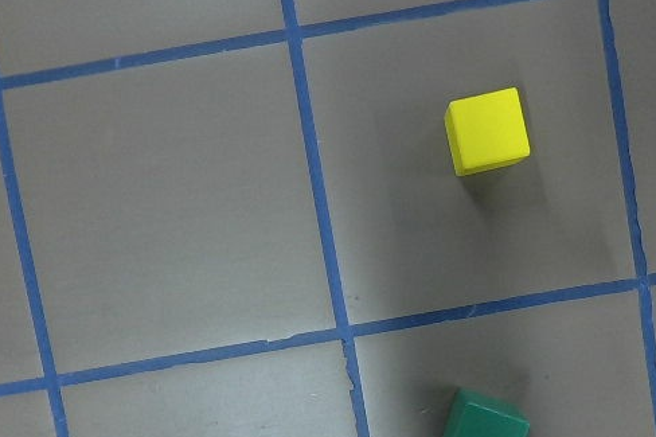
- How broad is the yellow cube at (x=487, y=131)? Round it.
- 5 centimeters
